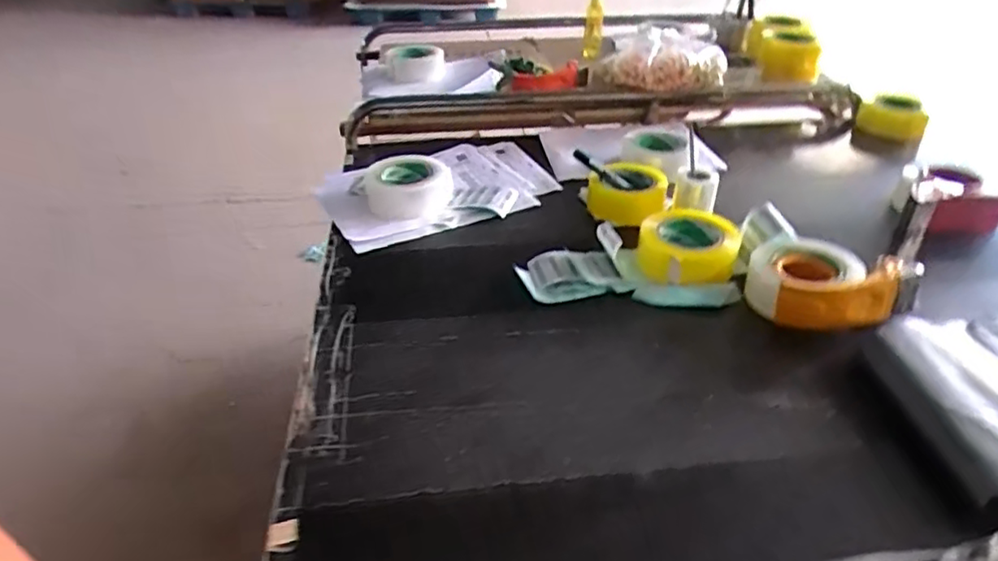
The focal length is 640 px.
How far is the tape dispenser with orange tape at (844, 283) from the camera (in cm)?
76.7
